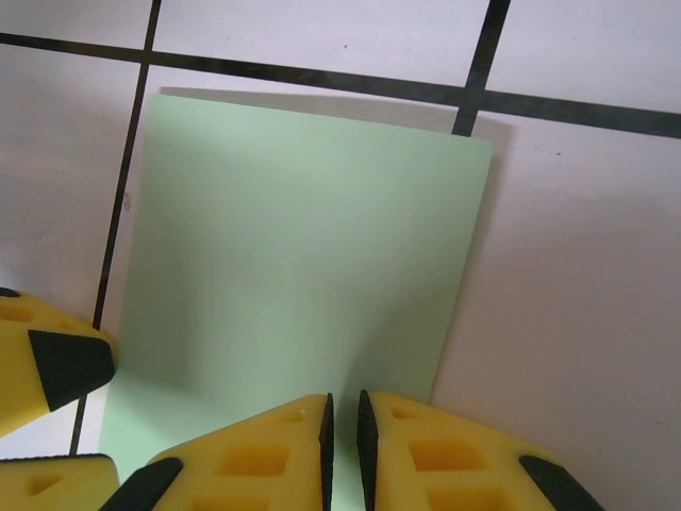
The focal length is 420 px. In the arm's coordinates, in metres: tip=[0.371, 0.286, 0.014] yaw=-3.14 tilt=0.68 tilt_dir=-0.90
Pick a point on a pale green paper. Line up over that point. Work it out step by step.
Pale green paper: pixel (301, 244)
Spot straight below the gripper: (354, 411)
Offset right in the picture ≈ -0.013 m
Offset up in the picture ≈ 0.038 m
Picture right, in the arm's axes = (cos(yaw), sin(yaw)) = (cos(-3.14), sin(-3.14)) = (-1.000, -0.002)
Picture up, in the arm's axes = (-sin(yaw), cos(yaw)) = (0.002, -1.000)
Move = offset right × picture right + offset up × picture up = -0.013 × (-1.000, -0.002) + 0.038 × (0.002, -1.000) = (0.013, -0.038) m
Target = tip + move = (0.371, 0.286) + (0.013, -0.038) = (0.384, 0.248) m
Length of the move = √(0.013² + (-0.038)²) = 0.040 m
Lined up before moving (within 0.02 m)? 0.040 ≥ 0.02, so no
